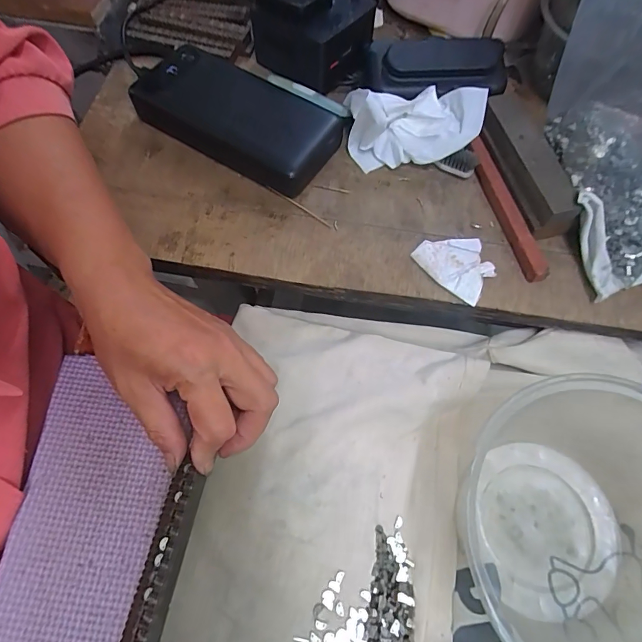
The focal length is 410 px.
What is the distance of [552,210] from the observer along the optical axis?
0.261 metres

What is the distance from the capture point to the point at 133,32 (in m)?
0.356

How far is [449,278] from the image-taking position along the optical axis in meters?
0.274

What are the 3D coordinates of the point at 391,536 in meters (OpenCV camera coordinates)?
(0.042, 0.130, 0.245)

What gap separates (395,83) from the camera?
0.299 meters

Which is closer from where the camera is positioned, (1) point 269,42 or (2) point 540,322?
(2) point 540,322

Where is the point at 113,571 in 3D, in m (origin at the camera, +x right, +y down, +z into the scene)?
(-0.117, 0.142, 0.230)

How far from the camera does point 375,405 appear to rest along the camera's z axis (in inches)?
10.14

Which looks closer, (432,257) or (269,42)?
(432,257)

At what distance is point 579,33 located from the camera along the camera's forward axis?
253 millimetres

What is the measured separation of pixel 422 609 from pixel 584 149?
32.1 centimetres

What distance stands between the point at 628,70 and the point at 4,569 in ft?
1.541

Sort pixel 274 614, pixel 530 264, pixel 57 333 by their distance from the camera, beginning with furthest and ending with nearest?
1. pixel 57 333
2. pixel 530 264
3. pixel 274 614

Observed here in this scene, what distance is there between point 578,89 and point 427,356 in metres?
0.207

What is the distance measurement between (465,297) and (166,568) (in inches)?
9.36

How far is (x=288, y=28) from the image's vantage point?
311mm

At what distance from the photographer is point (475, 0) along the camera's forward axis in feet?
1.111

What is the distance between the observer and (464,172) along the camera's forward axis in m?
0.307

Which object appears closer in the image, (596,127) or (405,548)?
(405,548)

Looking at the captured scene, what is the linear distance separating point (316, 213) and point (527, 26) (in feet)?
0.878

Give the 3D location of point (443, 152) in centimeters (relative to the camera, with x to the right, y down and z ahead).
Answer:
(8.9, -12.2, 29.5)

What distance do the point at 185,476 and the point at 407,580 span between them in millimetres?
142

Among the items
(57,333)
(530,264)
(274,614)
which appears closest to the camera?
(274,614)
